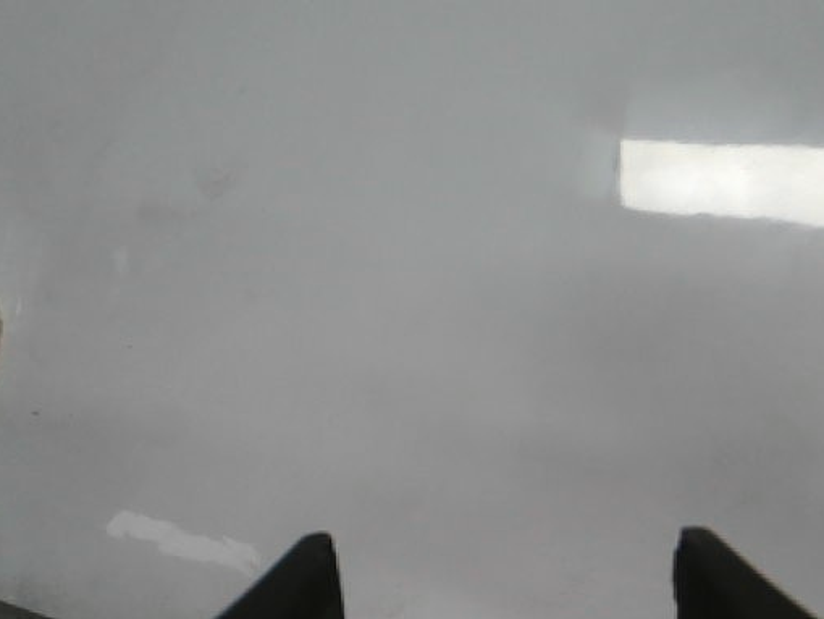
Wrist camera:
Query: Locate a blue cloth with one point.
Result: not in view
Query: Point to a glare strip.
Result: (x=815, y=185)
